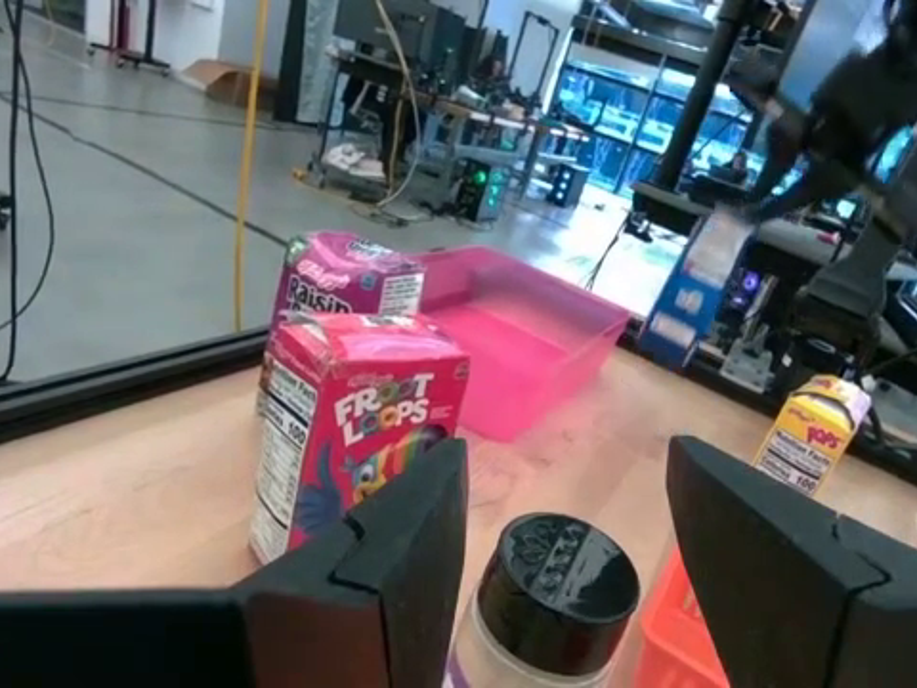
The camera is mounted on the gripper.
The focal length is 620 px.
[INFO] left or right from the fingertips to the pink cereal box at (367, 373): Left.
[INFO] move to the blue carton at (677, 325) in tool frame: Right 4.8 in, then down 3.5 in, then forward 14.1 in.
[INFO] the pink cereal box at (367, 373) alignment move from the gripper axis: Left 2.5 in, then down 1.4 in.
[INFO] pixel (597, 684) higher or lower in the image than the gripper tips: Lower.
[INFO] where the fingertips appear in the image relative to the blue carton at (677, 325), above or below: Below.
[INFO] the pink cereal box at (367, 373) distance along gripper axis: 5.0 in.
